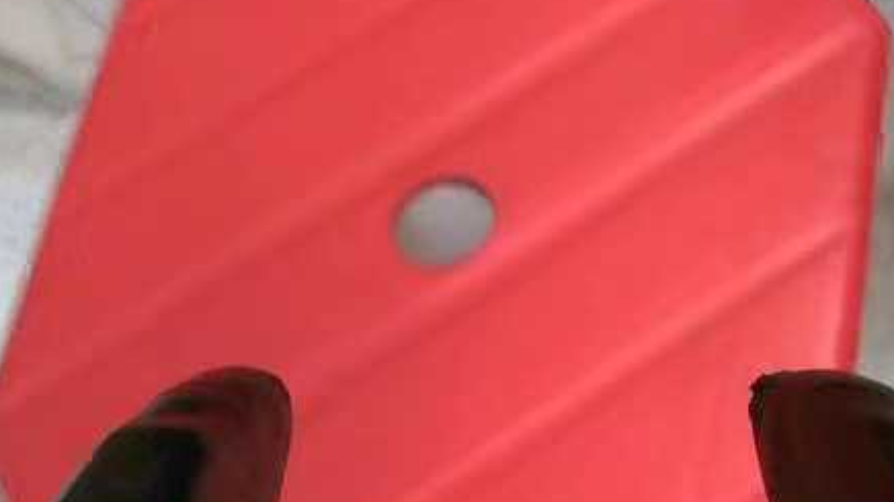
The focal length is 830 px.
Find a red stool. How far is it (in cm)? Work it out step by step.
Location: (448, 76)
Endpoints: (50, 210), (857, 343)
Apparent span = √((857 − 50)² + (343 − 210)²) = 818 px
True span ≈ 26.0 cm
Depth = focal length × true span ÷ apparent span = 830 × 26.0 ÷ 818 = 26.4 cm
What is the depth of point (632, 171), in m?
0.259
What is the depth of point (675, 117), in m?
0.264
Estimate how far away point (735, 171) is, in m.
0.257
